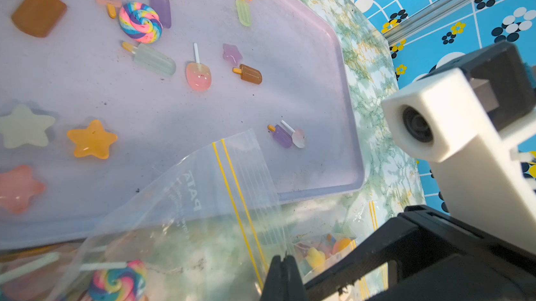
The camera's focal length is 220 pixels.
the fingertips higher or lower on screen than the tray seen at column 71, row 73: lower
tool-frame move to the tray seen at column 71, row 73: 12.8 cm to the left, 6.5 cm up, 7.4 cm forward
